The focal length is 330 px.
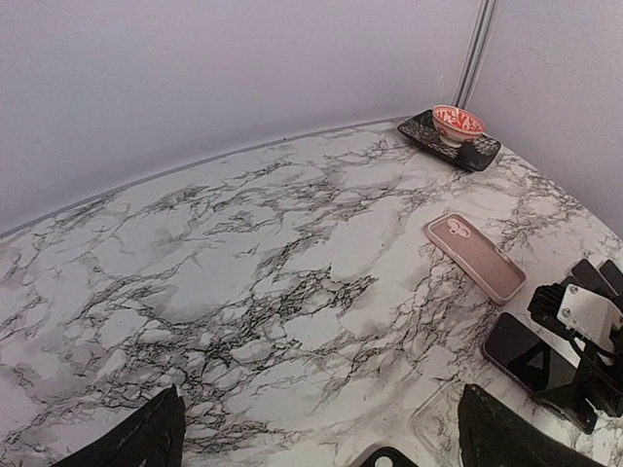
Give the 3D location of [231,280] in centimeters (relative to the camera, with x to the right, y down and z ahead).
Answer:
(-9.6, 4.5, 35.6)

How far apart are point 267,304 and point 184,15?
0.409m

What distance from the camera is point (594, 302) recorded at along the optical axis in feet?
0.670

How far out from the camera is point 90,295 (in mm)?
316

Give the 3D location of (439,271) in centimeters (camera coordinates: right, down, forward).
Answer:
(15.3, 4.0, 39.3)

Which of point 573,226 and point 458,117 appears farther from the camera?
point 458,117

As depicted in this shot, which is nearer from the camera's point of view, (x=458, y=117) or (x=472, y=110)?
(x=458, y=117)

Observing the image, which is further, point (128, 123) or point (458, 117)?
point (458, 117)

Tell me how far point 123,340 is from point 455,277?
0.390 meters

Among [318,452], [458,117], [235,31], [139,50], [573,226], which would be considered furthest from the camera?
[458,117]

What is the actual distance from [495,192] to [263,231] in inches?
16.63

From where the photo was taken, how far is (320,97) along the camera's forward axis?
0.593 meters

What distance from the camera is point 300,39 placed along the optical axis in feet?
1.597

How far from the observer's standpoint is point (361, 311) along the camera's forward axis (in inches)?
13.51

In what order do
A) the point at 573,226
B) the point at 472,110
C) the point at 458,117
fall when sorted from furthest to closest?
1. the point at 472,110
2. the point at 458,117
3. the point at 573,226

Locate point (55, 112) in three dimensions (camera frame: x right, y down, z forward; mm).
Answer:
(-371, -181, 339)

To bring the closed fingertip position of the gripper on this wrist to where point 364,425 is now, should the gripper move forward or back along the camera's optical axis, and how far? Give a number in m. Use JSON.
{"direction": "forward", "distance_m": 0.165}

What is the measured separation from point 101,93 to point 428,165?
0.556 metres

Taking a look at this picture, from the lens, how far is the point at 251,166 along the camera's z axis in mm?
509

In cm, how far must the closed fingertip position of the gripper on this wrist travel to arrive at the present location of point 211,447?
20.5

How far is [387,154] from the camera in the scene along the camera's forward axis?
0.579m

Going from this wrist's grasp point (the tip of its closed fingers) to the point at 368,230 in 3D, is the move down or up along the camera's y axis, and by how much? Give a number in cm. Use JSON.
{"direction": "up", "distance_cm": 6.6}

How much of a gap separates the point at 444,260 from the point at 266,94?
395 millimetres

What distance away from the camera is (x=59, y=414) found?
217 millimetres

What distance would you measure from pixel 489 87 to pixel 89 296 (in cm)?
96.8

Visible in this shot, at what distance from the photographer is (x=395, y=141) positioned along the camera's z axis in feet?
2.041

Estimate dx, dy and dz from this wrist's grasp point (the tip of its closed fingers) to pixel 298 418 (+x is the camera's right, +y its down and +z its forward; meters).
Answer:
(-0.018, 0.103, 0.165)
